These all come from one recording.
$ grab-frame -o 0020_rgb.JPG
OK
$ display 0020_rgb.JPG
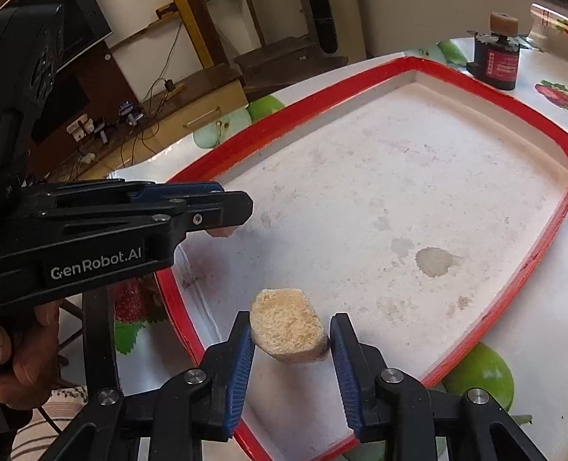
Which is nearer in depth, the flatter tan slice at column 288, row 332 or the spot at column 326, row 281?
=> flatter tan slice at column 288, row 332
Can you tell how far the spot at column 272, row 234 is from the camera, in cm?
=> 18.9
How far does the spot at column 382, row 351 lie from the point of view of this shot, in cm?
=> 13.0
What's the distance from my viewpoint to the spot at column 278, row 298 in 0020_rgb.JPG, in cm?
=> 12.1
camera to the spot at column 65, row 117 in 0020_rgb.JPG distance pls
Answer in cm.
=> 146.1
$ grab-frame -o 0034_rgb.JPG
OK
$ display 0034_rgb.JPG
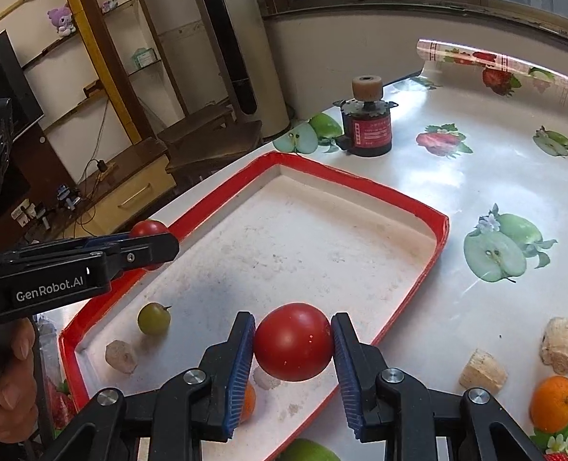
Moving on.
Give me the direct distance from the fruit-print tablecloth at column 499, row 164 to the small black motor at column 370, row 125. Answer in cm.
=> 16.1
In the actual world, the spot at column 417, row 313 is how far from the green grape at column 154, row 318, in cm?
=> 19.5
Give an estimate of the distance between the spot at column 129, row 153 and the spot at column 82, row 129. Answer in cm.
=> 38.8
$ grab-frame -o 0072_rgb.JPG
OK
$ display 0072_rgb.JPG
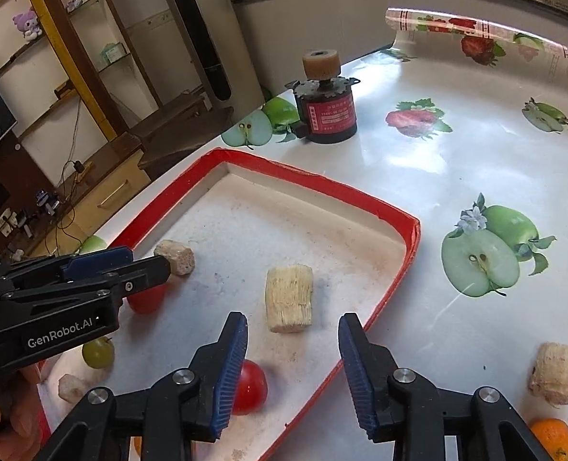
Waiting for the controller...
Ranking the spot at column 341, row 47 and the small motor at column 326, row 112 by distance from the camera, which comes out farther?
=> spot at column 341, row 47
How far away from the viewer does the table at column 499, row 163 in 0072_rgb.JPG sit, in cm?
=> 21.4
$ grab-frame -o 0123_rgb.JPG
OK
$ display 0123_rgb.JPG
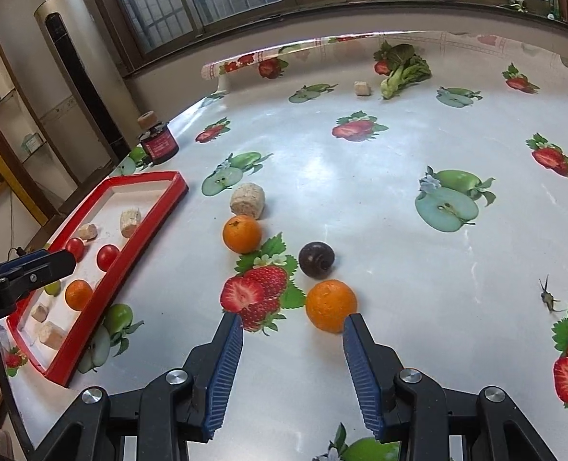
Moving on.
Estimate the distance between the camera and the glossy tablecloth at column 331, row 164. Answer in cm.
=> 32.4
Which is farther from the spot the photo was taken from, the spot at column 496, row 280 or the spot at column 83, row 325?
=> spot at column 83, row 325
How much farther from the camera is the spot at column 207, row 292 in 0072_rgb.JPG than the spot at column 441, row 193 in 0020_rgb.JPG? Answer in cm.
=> 2.8
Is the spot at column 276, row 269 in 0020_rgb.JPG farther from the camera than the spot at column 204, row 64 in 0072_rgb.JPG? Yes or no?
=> no
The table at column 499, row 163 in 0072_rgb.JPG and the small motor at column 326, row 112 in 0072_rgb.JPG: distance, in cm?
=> 17.0
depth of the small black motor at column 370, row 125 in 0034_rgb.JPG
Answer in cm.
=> 30.0
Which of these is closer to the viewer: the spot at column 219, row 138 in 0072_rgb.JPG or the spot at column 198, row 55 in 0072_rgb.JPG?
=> spot at column 219, row 138 in 0072_rgb.JPG
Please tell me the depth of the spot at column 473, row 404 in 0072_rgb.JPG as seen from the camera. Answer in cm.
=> 6.1
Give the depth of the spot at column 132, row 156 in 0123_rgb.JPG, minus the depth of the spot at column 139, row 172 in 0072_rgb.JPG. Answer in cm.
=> -104.1
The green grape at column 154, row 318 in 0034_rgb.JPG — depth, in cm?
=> 20.7
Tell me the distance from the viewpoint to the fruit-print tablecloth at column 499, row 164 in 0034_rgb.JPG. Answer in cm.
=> 26.8
